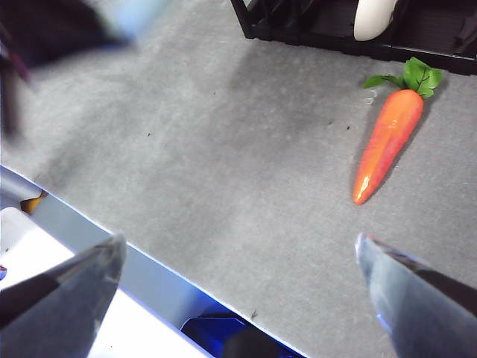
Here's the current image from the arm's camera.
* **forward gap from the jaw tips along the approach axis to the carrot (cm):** 25
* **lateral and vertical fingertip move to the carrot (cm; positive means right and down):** 17, 0
